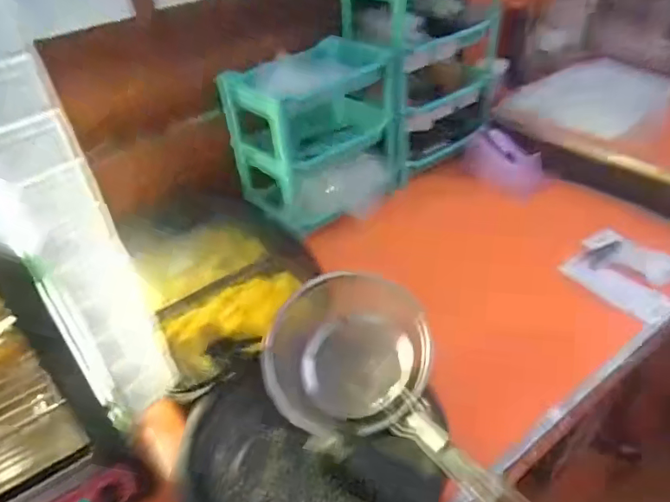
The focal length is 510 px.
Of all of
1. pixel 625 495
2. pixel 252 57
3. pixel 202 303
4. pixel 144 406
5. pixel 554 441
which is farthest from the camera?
pixel 625 495

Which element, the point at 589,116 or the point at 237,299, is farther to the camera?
the point at 589,116

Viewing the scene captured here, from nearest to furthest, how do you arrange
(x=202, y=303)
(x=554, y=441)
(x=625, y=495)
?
(x=554, y=441)
(x=202, y=303)
(x=625, y=495)

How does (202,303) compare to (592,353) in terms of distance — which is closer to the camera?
(592,353)

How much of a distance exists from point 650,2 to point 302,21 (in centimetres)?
94.4

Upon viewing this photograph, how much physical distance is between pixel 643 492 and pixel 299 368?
96.0 cm

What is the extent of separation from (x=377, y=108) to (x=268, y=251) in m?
0.37

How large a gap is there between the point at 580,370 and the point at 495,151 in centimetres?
49.1

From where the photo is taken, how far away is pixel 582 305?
827mm

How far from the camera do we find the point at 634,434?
3.979 ft

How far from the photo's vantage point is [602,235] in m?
0.98

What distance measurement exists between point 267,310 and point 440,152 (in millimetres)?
602

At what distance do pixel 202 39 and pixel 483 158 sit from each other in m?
0.62

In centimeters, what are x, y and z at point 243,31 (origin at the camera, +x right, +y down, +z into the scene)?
(-17.4, -41.8, 97.4)

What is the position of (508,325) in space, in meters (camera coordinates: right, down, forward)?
(0.301, 0.130, 0.887)

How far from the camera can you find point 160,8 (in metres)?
0.85

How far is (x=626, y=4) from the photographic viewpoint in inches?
53.11

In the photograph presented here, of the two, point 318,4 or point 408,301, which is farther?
point 318,4

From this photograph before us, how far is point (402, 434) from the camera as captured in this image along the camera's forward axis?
647 millimetres

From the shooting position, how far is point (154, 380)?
577mm

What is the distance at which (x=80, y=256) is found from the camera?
45.8 cm

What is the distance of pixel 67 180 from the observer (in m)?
0.42

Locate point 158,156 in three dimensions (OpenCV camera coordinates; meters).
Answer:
(-0.331, -0.178, 0.961)
